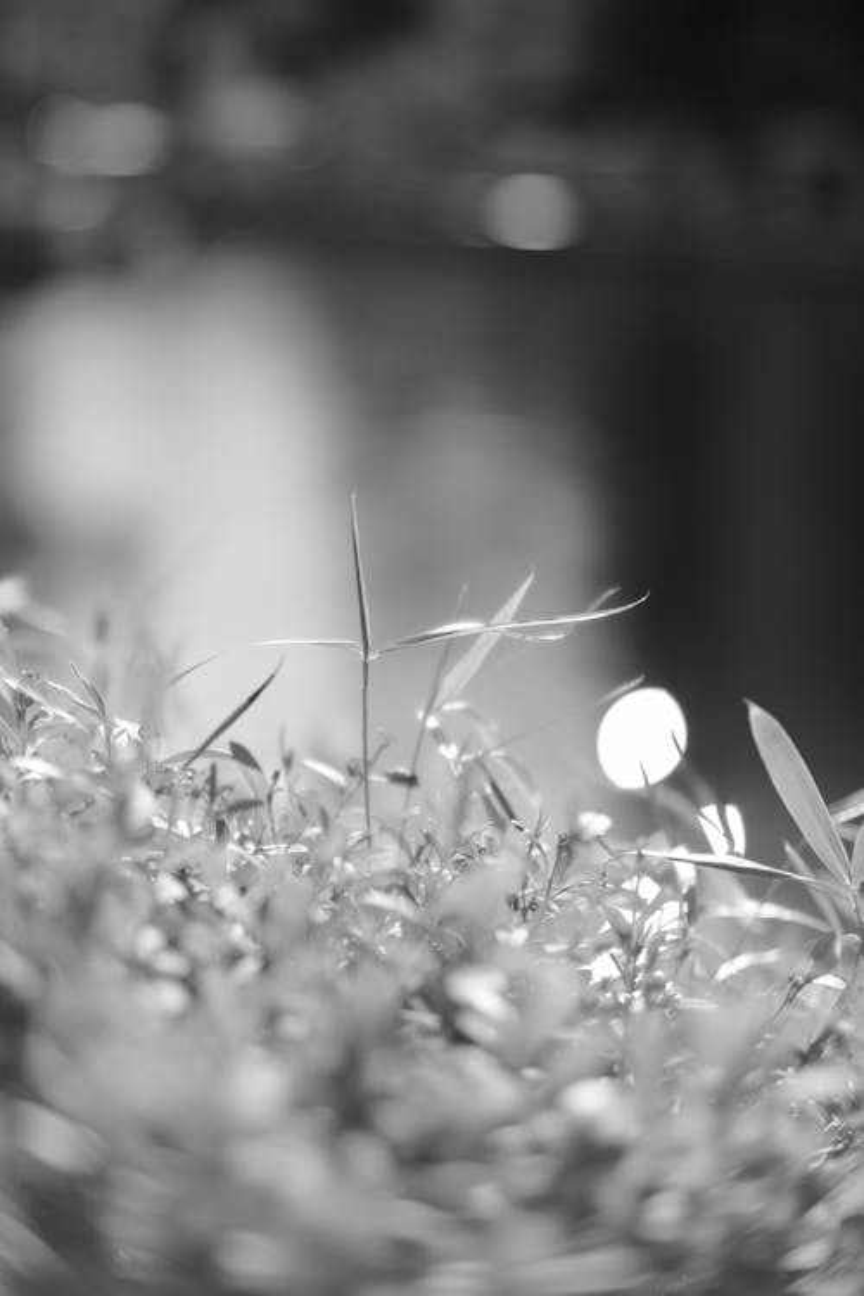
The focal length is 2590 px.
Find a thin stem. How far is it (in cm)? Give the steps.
Position in the image: (365, 655)
Edge pixels: (355, 496), (368, 835)
Span in the image = √((368 - 355)² + (835 - 496)²) = 339 px
True span ≈ 7.0 cm
Distance = focal length · true span / span in the image = 2590 · 7.0 / 339 = 53.5 cm
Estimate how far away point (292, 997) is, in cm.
46.1
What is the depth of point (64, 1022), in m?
0.427
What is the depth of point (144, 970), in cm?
47.3
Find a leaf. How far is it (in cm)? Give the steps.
Position in the image: (510, 626)
Edge pixels: (375, 654), (645, 598)
Span in the image = √((645 - 375)² + (654 - 598)²) = 276 px
True span ≈ 5.7 cm
Distance = focal length · true span / span in the image = 2590 · 5.7 / 276 = 53.5 cm
